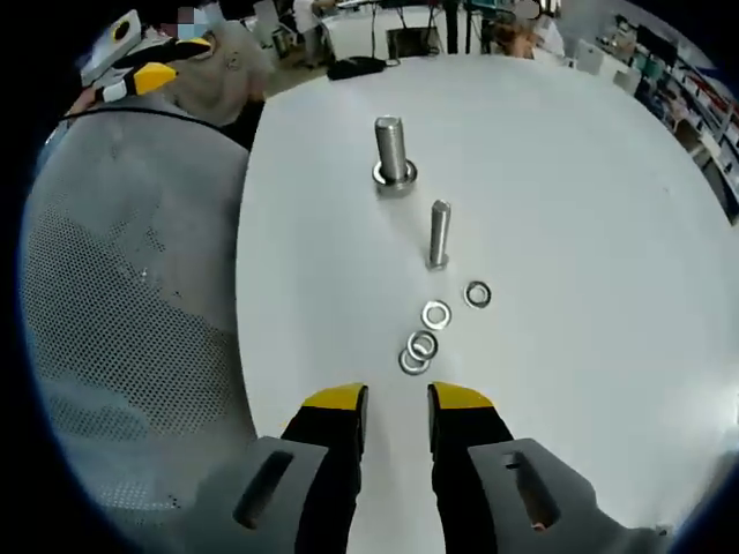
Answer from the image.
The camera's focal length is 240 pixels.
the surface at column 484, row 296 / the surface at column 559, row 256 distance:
78 mm
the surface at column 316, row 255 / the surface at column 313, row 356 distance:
77 mm
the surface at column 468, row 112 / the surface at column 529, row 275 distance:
228 mm
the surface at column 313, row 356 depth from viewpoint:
154 mm
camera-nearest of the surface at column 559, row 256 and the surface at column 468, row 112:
the surface at column 559, row 256
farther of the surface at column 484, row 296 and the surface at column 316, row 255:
the surface at column 316, row 255
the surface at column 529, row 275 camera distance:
157 mm
